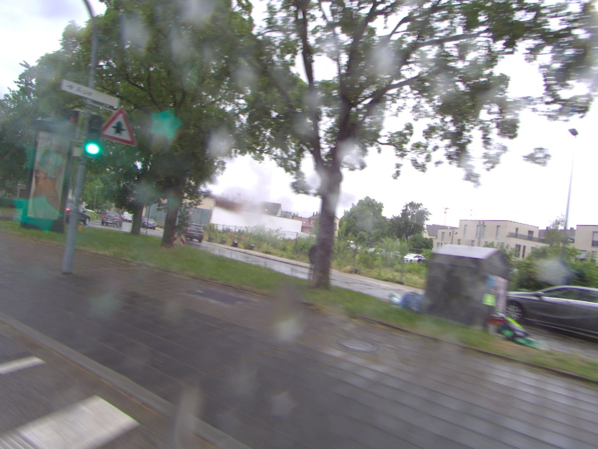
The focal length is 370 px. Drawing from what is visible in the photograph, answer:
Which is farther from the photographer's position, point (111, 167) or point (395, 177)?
point (111, 167)

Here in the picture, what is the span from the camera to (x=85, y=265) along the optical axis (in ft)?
28.7

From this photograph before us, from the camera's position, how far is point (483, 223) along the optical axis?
69.1m

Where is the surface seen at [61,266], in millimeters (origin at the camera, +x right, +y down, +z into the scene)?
(-5283, 918, 8501)

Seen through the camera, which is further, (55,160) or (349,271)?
(349,271)

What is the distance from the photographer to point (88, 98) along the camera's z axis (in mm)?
7759

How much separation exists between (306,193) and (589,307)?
27.8 ft

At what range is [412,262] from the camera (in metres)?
42.1

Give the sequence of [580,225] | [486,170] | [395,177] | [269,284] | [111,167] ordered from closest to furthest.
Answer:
[486,170] < [269,284] < [395,177] < [111,167] < [580,225]

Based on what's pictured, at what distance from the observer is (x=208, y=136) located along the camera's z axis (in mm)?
12958

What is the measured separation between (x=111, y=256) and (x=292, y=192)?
5.70m

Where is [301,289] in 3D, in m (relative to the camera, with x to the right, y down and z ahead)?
(0.05, 1.48, 8.69)

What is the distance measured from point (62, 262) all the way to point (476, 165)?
982cm

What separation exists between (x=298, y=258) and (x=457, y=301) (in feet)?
67.3

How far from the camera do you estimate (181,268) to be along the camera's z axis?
382 inches

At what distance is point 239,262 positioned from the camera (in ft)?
50.8

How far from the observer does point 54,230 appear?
15960 mm

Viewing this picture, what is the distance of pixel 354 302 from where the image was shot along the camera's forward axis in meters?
7.90

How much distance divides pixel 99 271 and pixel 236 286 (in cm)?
304

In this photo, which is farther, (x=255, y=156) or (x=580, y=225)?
(x=580, y=225)

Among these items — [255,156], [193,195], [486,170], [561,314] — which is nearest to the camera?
[486,170]

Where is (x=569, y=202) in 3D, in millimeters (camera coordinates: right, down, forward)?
(10657, -814, 14029)

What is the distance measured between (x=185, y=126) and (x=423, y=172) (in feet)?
26.8
